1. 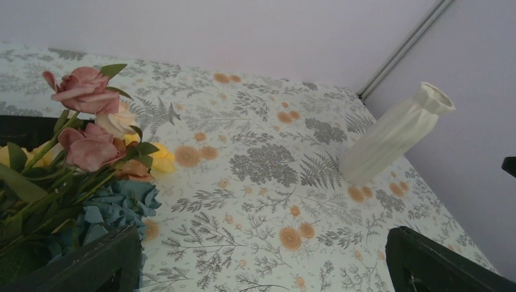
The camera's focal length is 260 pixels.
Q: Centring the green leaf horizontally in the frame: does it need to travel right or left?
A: right
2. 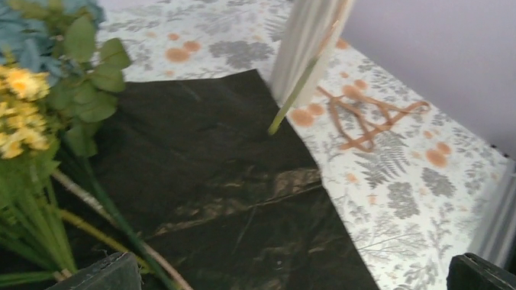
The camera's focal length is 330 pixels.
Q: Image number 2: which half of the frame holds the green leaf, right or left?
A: left
